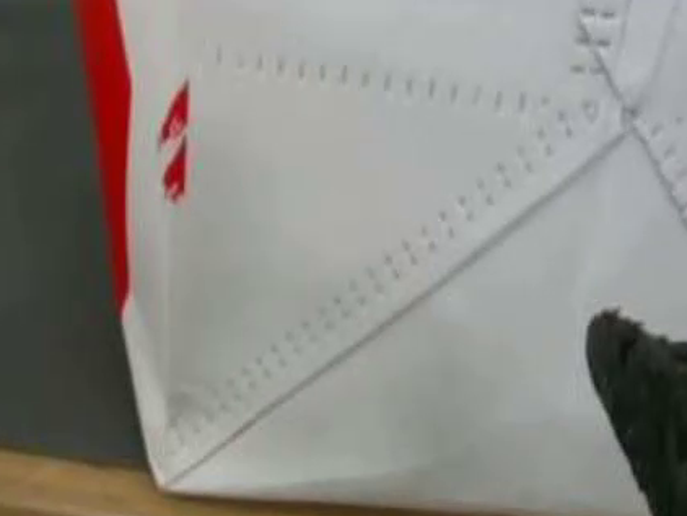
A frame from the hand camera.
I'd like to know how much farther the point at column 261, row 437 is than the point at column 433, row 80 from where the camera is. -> 0.028 m.
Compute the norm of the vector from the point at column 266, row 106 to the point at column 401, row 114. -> 0.030 m.
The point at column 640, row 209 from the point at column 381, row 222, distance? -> 0.056 m.
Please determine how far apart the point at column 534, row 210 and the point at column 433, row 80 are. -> 0.032 m.
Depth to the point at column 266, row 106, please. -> 0.183 m.
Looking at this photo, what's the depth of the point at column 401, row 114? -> 0.182 m.
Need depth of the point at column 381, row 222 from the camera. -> 0.189 m.
